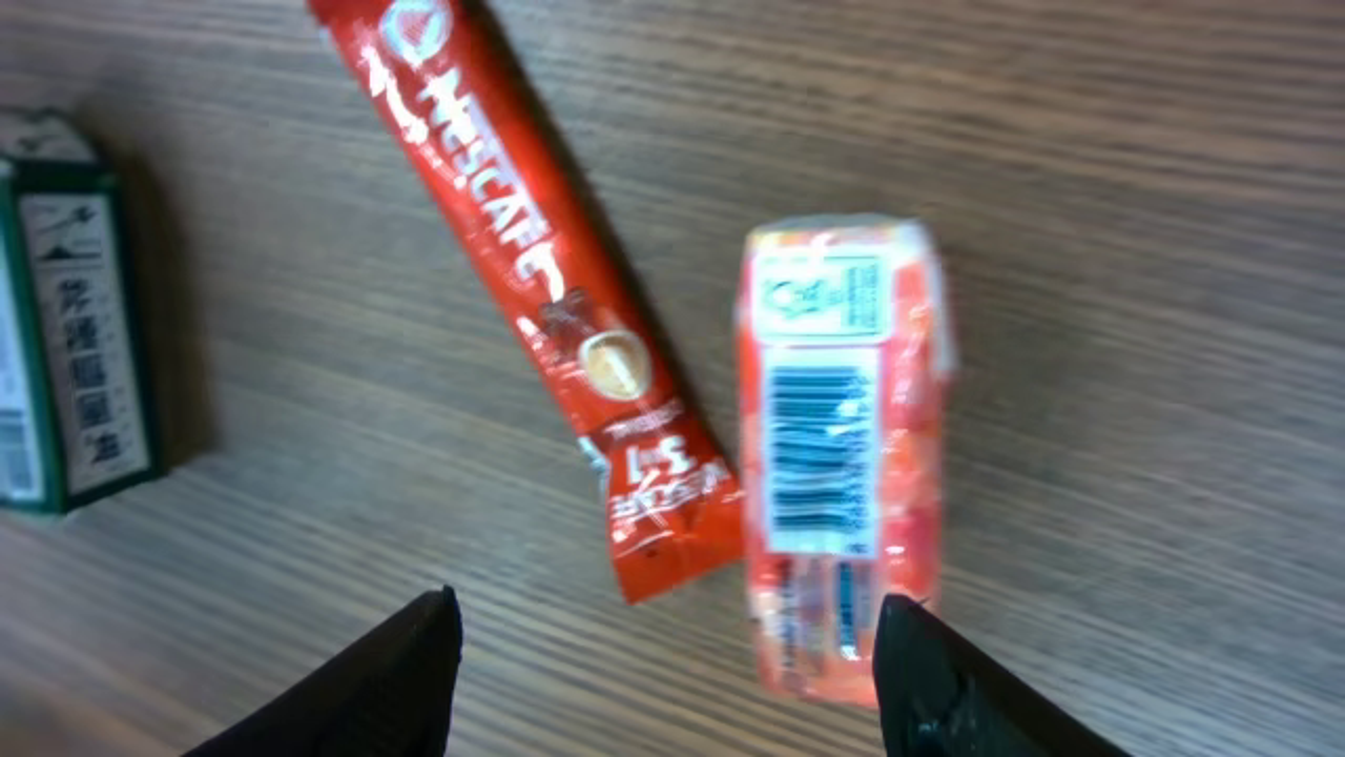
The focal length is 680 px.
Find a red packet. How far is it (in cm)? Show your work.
Position in the image: (417, 49)
Endpoints: (493, 296), (598, 239)
Size in the image = √((598 − 493)² + (296 − 239)²) = 119 px
Real size ≈ 2.8 cm
Depth = focal length × real size ÷ size in the image = 680 × 2.8 ÷ 119 = 16.0 cm
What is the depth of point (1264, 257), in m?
0.12
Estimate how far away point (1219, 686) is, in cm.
13.7
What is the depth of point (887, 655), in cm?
8.9
